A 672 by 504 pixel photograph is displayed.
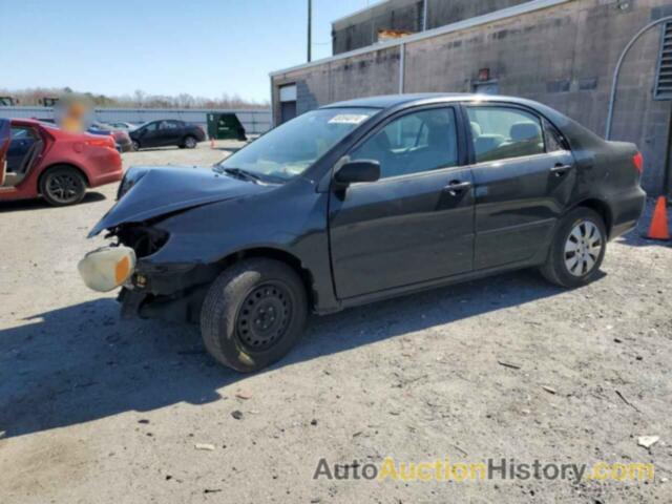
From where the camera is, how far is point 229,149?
1003 inches

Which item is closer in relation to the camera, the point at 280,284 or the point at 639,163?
the point at 280,284

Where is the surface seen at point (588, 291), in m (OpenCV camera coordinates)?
(2.29, 0.36, 4.74)

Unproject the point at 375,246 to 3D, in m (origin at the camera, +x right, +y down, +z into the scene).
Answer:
(0.27, -0.04, 3.64)

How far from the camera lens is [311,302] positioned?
362cm

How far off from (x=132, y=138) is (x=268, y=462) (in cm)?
2700

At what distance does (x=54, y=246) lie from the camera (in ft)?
21.6

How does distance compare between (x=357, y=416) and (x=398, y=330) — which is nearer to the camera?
(x=357, y=416)

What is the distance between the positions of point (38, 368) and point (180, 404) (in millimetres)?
1156

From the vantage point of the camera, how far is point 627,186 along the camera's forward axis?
4926 millimetres

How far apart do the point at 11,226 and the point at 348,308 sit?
20.4 feet

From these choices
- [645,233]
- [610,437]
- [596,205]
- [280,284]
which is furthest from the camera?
[645,233]

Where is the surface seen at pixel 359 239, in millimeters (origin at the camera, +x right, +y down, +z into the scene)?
(162, -83, 3570)

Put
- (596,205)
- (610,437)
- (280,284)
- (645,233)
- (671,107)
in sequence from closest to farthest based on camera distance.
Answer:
(610,437)
(280,284)
(596,205)
(645,233)
(671,107)

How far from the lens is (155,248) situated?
10.7 ft

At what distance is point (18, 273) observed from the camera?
5.48 metres

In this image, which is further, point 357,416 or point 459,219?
point 459,219

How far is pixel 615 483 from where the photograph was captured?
7.83 feet

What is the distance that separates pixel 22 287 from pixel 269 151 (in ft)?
9.48

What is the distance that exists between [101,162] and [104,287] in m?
7.10

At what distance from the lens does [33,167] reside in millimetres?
8617

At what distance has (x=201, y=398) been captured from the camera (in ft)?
10.2

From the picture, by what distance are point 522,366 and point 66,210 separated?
808 cm
